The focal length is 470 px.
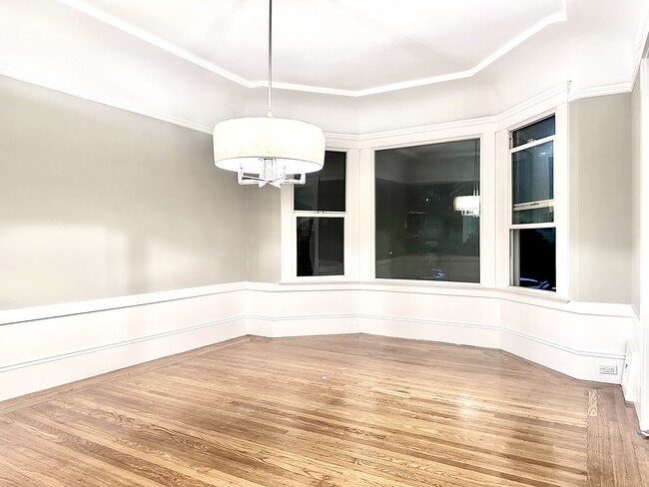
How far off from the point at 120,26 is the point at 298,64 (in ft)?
5.54

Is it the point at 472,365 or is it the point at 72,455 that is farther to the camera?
the point at 472,365

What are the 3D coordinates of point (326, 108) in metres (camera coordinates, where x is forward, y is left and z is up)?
(5.80, -0.03, 1.69)

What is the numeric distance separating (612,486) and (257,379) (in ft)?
8.81

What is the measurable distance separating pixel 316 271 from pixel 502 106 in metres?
2.90

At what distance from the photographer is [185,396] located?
11.9ft

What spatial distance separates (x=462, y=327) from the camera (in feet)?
17.6

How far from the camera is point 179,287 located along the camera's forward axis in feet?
16.4

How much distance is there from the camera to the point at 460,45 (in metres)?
4.28

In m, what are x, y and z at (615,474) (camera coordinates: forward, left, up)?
(2.42, -1.52, -1.20)

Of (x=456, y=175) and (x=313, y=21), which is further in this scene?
(x=456, y=175)

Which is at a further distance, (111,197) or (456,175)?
(456,175)

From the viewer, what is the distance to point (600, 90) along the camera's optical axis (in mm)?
3953

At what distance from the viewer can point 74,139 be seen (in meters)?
3.95

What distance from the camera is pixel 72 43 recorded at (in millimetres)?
3771

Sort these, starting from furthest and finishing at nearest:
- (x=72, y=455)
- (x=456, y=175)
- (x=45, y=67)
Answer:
(x=456, y=175)
(x=45, y=67)
(x=72, y=455)

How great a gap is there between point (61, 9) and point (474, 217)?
4.41 meters

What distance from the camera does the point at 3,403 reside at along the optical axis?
3.42 metres

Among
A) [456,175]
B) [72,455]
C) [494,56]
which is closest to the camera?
[72,455]

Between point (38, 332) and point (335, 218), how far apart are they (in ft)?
11.5

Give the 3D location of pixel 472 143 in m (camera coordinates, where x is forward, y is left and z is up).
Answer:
(5.41, -1.72, 1.17)

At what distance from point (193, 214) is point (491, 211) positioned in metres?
3.32

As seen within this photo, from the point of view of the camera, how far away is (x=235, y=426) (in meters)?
3.05
